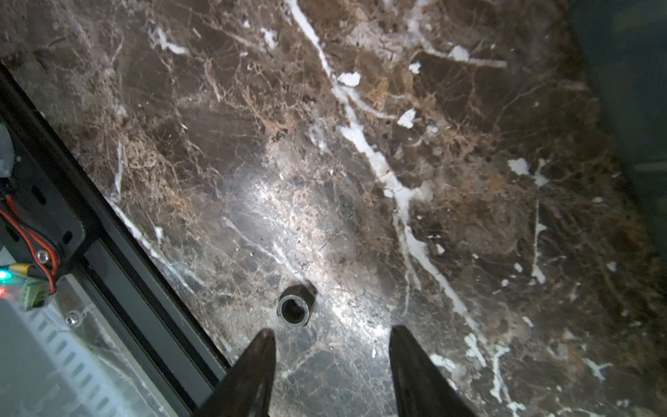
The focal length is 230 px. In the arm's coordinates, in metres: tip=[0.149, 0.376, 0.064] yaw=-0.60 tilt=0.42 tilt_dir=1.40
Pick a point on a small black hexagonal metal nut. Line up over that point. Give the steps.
Small black hexagonal metal nut: at (297, 299)
Going straight down, the gripper lands at: (347, 285)
Error right in the image ≈ -0.028 m
Error up in the image ≈ -0.005 m
Image right, in the arm's axes = (cos(yaw), sin(yaw)) = (cos(-0.60), sin(-0.60)) = (0.825, -0.565)
Image up, in the arm's axes = (-sin(yaw), cos(yaw)) = (0.565, 0.825)
Move = error right × image right + error up × image up = -0.028 × (0.825, -0.565) + (-0.005) × (0.565, 0.825) = (-0.026, 0.012) m
Target = tip + move = (0.149, 0.376) + (-0.026, 0.012) = (0.123, 0.388) m
Distance to move = √((-0.026)² + 0.012²) = 0.029 m
Lined up already (within 0.02 m)? 0.029 ≥ 0.02, so no
